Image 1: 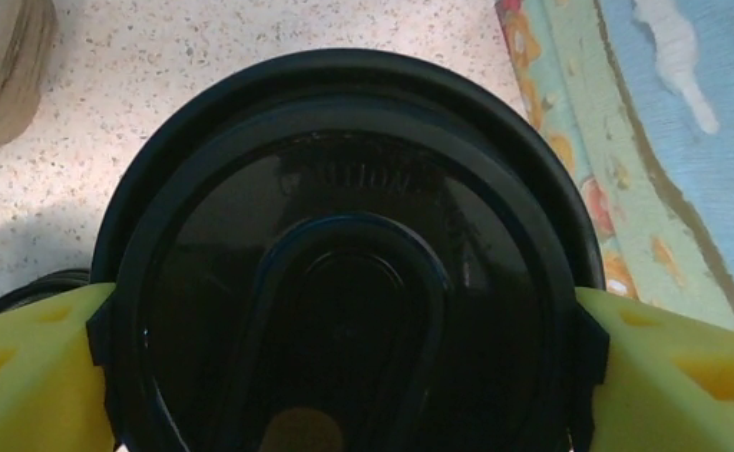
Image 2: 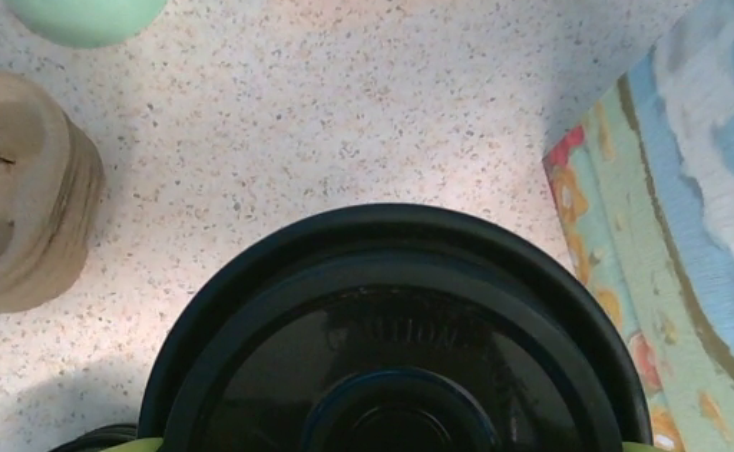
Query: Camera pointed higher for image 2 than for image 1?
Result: yes
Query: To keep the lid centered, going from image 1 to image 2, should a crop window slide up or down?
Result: down
